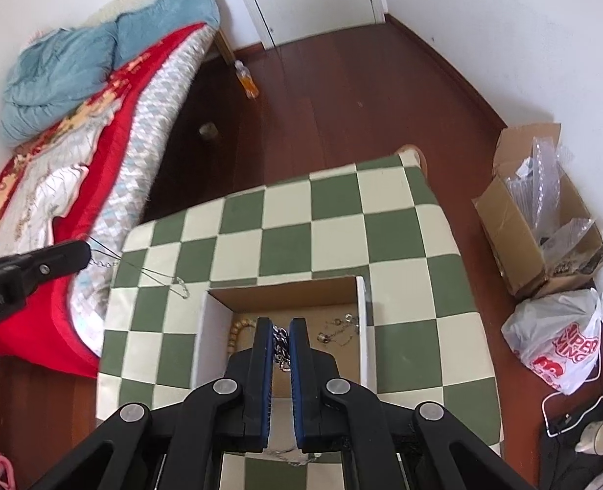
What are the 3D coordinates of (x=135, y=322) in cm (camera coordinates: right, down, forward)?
(-26.4, 12.4, 42.0)

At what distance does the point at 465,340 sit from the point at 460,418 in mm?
88

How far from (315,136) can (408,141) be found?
14.91 inches

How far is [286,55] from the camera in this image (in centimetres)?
173.1

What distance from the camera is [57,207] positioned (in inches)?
24.71

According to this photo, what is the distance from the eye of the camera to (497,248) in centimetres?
66.6

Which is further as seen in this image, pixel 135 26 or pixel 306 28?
pixel 306 28

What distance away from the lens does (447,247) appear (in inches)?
14.01

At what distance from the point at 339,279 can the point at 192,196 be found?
1.056m

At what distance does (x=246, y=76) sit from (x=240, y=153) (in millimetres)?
514

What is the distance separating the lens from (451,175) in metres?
0.934

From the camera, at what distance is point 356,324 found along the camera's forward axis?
0.339m

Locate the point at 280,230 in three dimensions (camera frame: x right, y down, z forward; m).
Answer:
(-0.031, -0.021, 0.437)

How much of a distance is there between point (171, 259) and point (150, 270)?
0.046 metres

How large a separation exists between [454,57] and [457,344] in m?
1.375

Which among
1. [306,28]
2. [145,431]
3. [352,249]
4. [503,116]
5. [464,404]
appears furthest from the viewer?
[306,28]

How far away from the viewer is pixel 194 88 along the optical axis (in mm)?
1823

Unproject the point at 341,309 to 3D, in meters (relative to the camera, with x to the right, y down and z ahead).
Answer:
(0.048, 0.076, 0.353)

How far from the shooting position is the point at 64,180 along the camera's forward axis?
69.6 cm

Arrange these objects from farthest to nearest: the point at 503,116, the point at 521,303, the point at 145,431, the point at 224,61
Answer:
1. the point at 224,61
2. the point at 503,116
3. the point at 521,303
4. the point at 145,431

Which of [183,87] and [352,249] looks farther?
[183,87]

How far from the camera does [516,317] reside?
0.597m

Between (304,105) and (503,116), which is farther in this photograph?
(304,105)
